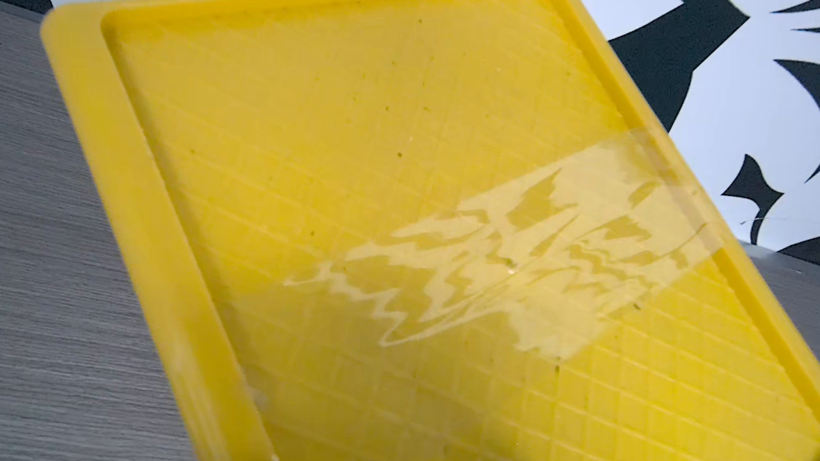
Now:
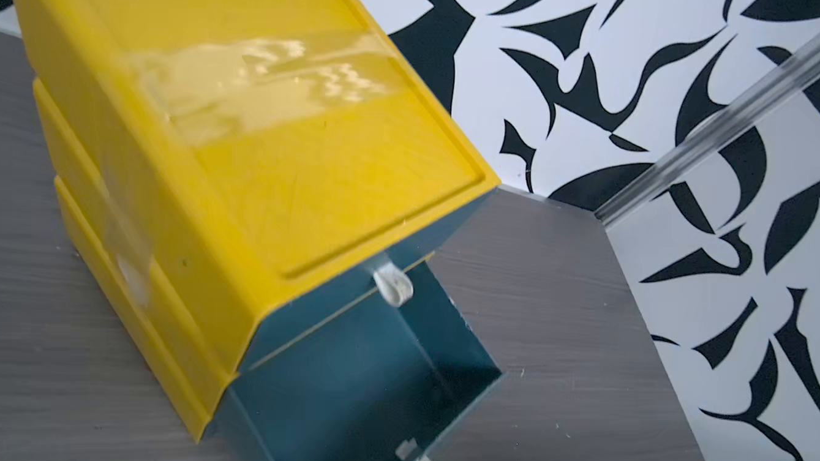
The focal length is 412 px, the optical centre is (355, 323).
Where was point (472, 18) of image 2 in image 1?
[744, 17]
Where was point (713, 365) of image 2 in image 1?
out of view
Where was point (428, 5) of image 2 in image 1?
[676, 1]
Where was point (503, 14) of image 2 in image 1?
[798, 11]
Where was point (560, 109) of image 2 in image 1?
out of view
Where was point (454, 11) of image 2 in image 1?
[717, 9]
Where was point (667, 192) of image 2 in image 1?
out of view
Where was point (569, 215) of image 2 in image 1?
[812, 283]
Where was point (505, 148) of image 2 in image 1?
[733, 190]
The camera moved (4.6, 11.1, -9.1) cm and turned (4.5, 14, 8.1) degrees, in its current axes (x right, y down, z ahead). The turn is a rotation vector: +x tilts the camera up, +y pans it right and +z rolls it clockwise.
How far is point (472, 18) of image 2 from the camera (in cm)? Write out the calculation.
Same point in image 1: (744, 17)
Lens distortion: small, but non-square pixels can throw off triangulation
Depth ≈ 49.3 cm
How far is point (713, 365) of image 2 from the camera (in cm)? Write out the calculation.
Same point in image 1: out of view, so can't triangulate
Depth ≈ 67.5 cm
